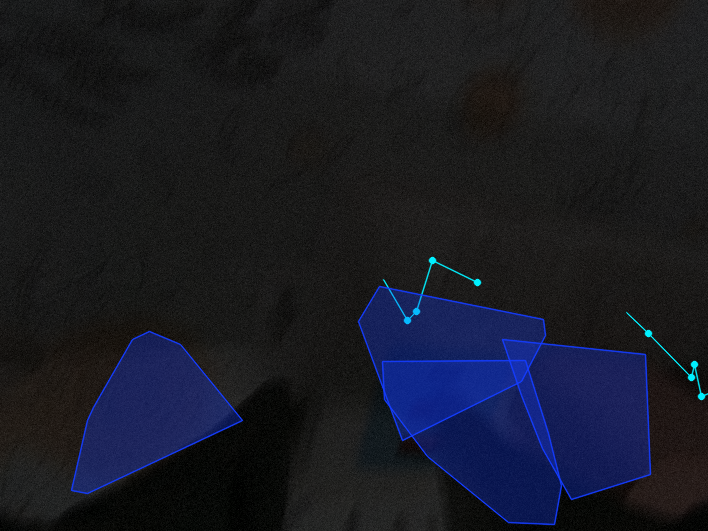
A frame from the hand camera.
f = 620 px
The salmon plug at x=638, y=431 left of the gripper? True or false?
false

